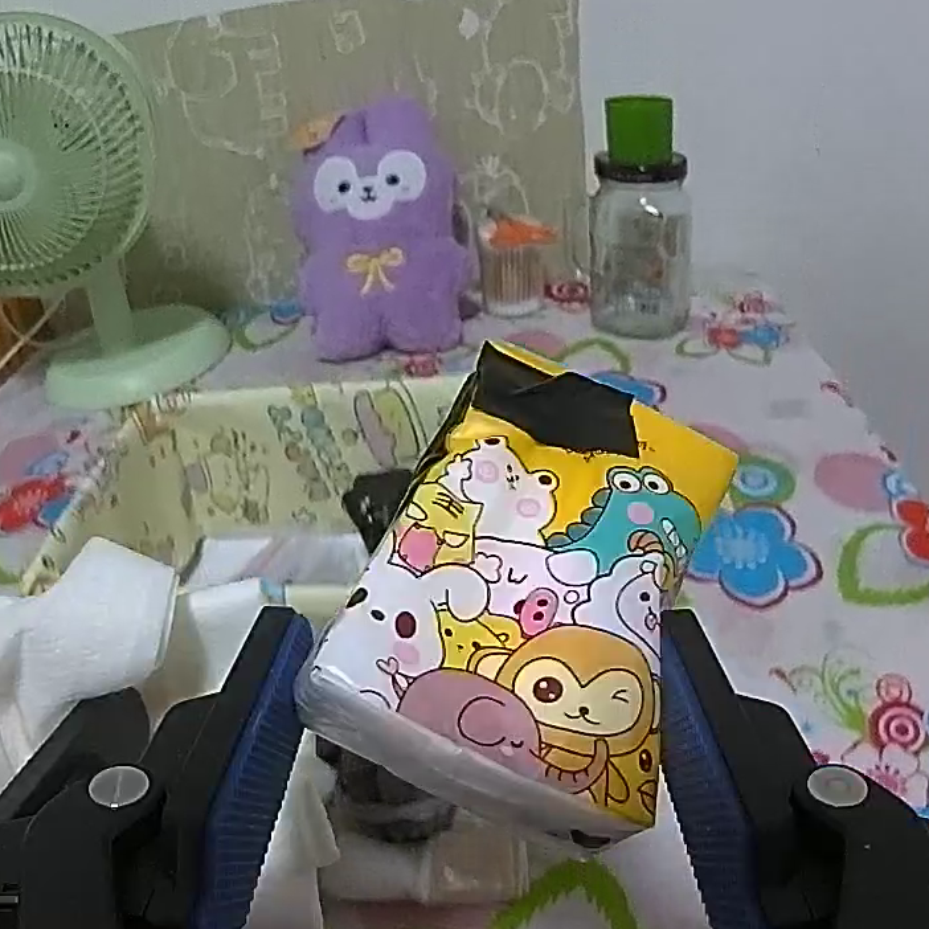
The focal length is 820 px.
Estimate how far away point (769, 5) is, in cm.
62.8
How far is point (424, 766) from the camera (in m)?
0.102
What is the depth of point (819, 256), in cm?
74.8
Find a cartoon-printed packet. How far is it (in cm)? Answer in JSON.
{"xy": [486, 659], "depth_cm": 10.3}
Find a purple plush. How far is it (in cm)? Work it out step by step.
Pixel: (384, 265)
Edge pixels: (298, 235), (453, 219)
Apparent size = √((453 - 298)² + (235 - 219)²) = 156 px
True size ≈ 12.6 cm
Distance from the camera = focal length · true size / apparent size = 820 · 12.6 / 156 = 66.2 cm
